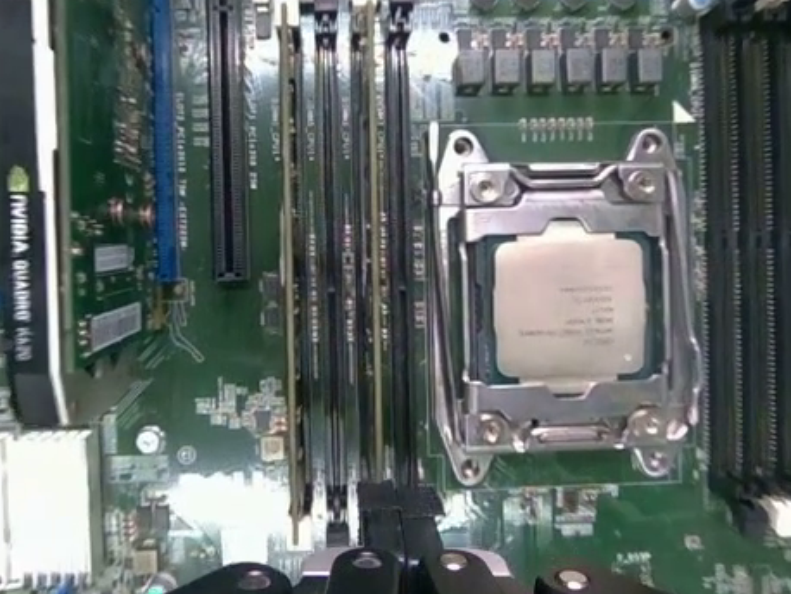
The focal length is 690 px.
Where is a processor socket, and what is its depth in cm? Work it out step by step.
Pixel: (563, 301)
Opposite edges: (430, 304), (691, 304)
Span in pixels = 691 - 430 = 261 px
Actual span ≈ 7.6 cm
Depth = focal length * actual span / span in pixels = 690 * 7.6 / 261 = 20.1 cm
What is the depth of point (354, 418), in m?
0.198
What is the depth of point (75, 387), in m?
0.136
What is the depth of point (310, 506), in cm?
19.6
